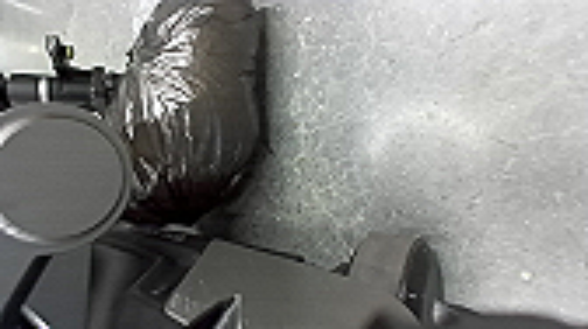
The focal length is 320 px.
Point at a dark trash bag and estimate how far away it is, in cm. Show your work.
Location: (183, 113)
Edges: (110, 109), (257, 113)
Size in the image = sqrt((257 - 110)**2 + (113 - 109)**2) = 147 px
True size ~ 19.3 cm
Depth = focal length * true size / size in the image = 320 * 19.3 / 147 = 42.0 cm
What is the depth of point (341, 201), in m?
0.444
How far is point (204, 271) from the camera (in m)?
0.296
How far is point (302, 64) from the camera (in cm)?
46.5
